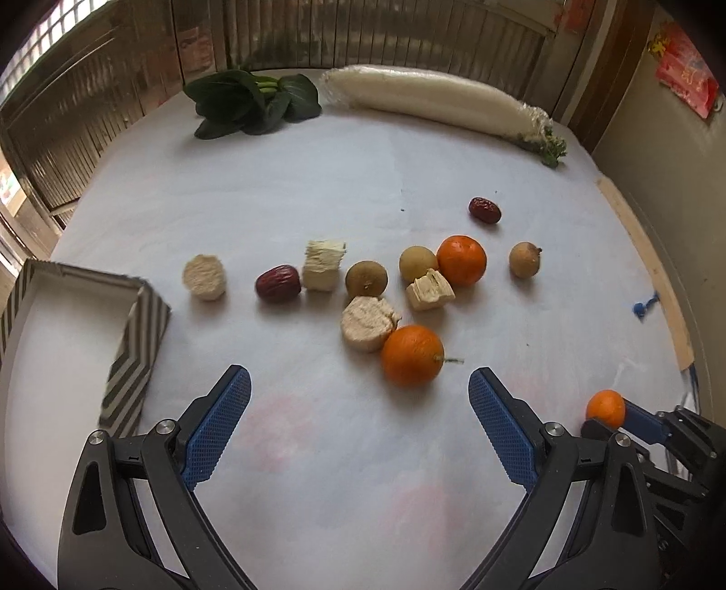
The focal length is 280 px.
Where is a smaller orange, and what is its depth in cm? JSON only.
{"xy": [462, 257], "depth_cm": 16.3}
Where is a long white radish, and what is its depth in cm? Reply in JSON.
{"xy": [439, 97], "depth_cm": 26.1}
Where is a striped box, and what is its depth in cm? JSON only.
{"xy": [129, 373], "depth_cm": 11.1}
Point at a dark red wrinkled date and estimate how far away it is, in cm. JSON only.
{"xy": [482, 208], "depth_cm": 20.5}
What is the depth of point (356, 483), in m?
0.119
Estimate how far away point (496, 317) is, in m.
0.172
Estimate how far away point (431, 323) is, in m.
0.166
